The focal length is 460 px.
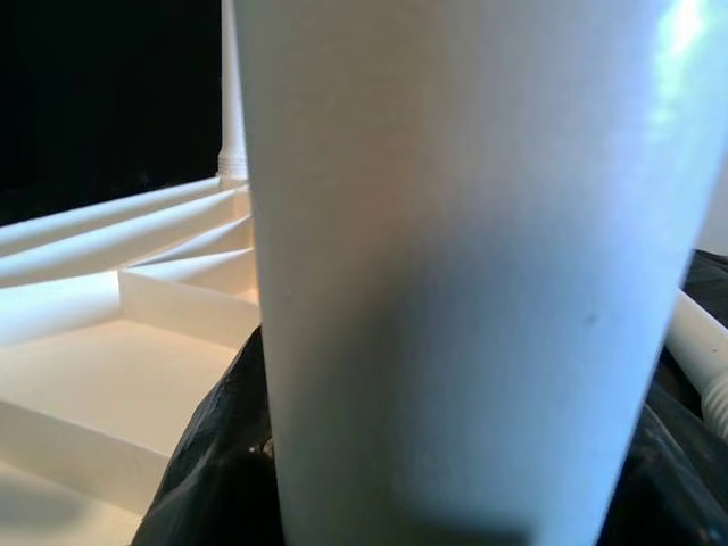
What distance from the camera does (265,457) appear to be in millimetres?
59

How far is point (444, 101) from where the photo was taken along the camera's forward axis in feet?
0.150

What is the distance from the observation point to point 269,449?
0.196ft

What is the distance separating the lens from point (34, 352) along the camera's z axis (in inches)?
11.02

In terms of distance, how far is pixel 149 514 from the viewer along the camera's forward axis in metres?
0.057

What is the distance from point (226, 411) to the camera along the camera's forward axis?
0.063 meters

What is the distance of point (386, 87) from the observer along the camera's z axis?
0.046 metres

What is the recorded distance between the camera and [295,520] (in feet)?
0.193
